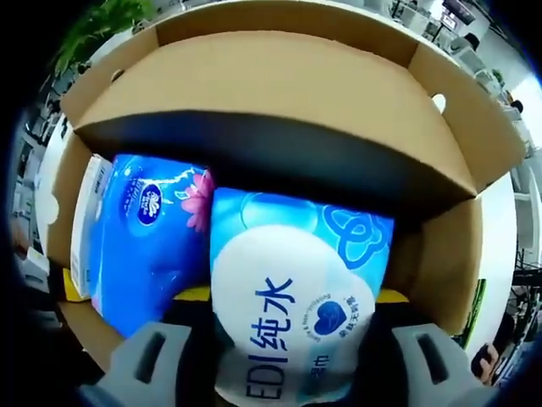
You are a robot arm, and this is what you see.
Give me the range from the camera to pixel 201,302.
7.2 cm.

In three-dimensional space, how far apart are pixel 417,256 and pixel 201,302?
12.6 cm.

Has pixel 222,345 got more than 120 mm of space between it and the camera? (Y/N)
N.

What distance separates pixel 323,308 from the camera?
6.6 cm.

